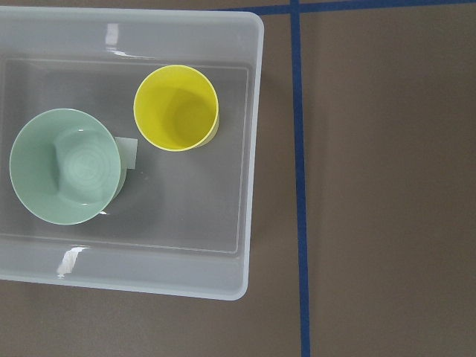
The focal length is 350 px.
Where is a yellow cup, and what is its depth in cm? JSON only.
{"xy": [175, 102], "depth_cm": 37.2}
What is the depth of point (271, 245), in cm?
38.5
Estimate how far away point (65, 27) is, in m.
0.327
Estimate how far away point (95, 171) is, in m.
0.395
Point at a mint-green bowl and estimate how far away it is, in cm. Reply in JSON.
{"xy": [67, 174], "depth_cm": 39.7}
